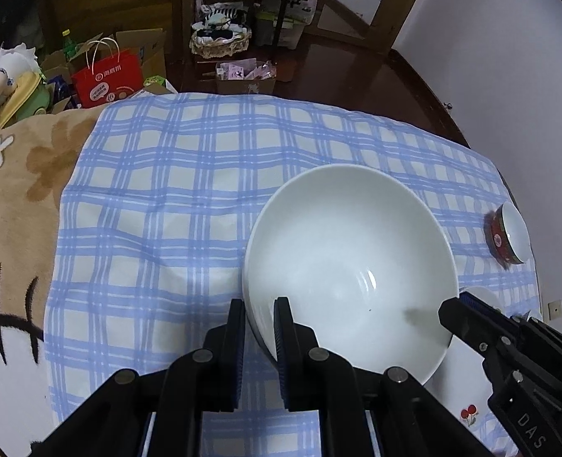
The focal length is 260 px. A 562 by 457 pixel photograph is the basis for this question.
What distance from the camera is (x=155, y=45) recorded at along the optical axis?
2.345 ft

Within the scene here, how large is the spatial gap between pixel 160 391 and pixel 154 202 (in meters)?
0.224

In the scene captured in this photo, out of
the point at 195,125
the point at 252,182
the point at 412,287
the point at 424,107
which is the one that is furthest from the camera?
the point at 424,107

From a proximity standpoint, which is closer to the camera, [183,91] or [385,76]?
[183,91]

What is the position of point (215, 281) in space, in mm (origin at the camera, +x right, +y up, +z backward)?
(-61, -49, -229)

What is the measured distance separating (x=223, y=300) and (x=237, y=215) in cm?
8.9

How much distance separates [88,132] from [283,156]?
268 mm

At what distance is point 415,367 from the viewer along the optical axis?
117mm

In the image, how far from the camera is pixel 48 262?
0.615 feet

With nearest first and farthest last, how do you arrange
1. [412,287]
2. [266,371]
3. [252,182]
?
1. [412,287]
2. [266,371]
3. [252,182]

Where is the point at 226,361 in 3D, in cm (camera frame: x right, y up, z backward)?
(-1.7, -4.4, -7.5)

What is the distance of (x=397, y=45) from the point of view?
1.538 m

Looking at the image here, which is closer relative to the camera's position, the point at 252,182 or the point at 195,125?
the point at 252,182

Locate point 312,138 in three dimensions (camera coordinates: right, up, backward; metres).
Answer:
(0.042, 0.119, -0.322)

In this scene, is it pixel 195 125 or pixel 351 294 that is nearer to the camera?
pixel 351 294

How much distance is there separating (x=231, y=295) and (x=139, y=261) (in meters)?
0.093

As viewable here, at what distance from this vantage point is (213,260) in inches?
9.39

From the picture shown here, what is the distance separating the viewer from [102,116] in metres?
0.272

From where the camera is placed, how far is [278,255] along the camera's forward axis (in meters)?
0.150

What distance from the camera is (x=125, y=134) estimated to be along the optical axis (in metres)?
0.270

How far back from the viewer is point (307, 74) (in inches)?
46.45

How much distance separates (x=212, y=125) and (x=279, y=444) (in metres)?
0.368

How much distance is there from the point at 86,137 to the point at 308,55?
1467mm
